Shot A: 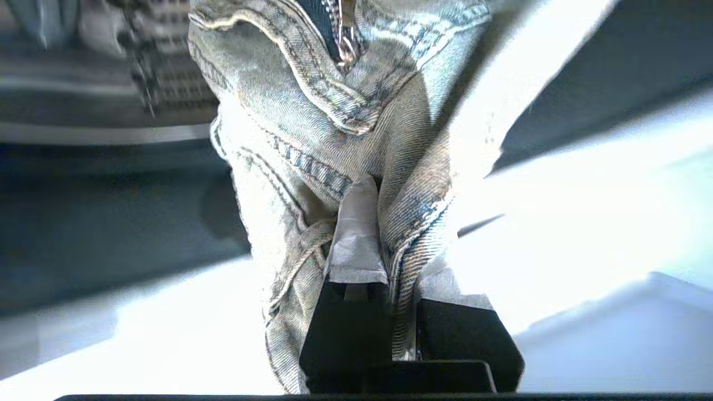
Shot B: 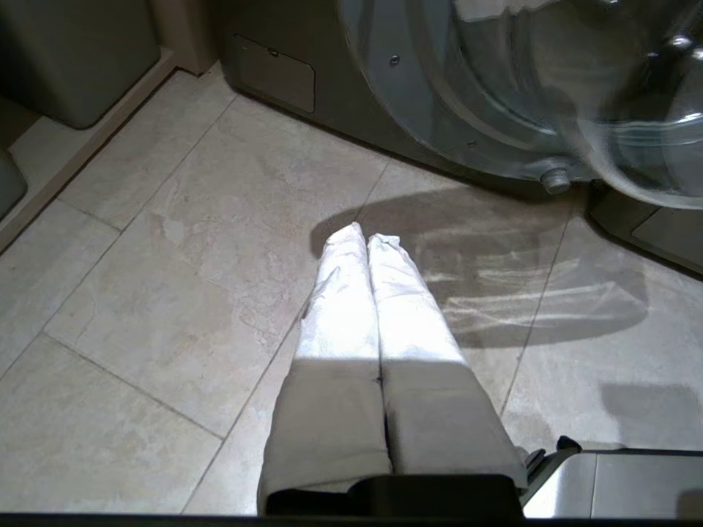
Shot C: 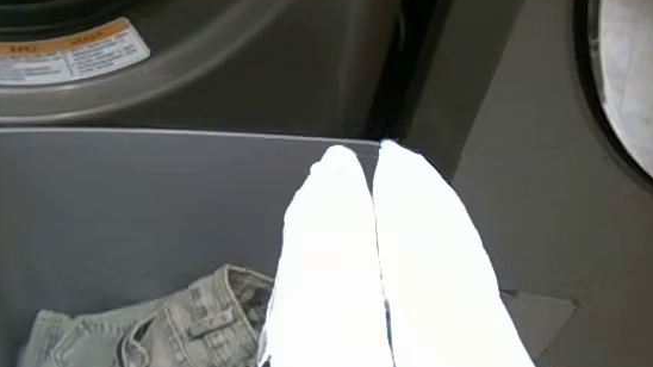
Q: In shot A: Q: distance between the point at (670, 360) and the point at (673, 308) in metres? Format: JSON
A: {"value_m": 0.105}
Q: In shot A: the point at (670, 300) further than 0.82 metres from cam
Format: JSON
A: {"value": false}
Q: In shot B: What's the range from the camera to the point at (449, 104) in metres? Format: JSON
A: {"value_m": 0.402}
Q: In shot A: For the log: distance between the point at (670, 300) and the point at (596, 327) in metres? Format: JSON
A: {"value_m": 0.102}
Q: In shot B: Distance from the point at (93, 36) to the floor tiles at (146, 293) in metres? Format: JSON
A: {"value_m": 0.420}
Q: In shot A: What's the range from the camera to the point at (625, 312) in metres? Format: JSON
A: {"value_m": 0.526}
